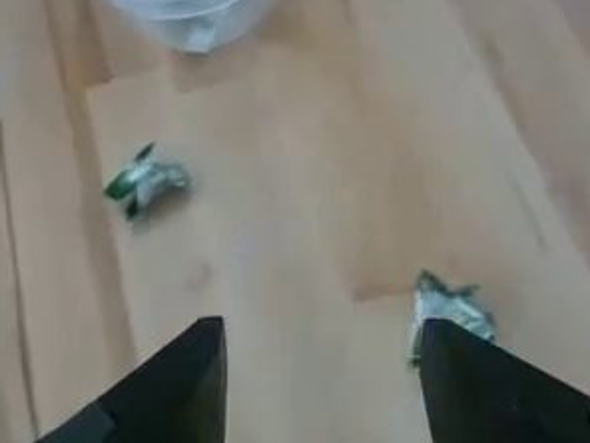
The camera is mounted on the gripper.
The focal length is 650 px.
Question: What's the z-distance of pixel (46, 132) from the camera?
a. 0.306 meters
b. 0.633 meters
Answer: a

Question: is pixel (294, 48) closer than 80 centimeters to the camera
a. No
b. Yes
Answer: b

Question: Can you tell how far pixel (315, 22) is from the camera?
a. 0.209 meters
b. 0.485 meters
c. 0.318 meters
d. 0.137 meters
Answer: c

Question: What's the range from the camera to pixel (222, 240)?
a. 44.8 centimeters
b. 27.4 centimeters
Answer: b

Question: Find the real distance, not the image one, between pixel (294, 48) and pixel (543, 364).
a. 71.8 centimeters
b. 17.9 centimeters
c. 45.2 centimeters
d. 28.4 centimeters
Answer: b

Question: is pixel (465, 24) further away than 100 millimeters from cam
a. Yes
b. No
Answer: a

